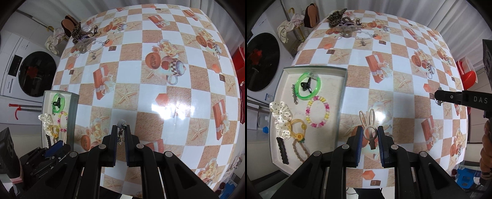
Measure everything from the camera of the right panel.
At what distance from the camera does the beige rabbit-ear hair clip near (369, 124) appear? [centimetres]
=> I'd estimate 12.5 centimetres.
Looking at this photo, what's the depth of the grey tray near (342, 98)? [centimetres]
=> 20.7 centimetres from the camera.
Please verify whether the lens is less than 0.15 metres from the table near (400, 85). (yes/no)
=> No
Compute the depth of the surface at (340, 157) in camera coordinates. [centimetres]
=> It's 6.4 centimetres away.
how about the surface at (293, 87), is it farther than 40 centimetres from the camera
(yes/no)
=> No
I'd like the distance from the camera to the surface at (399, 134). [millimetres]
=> That's 217 millimetres.
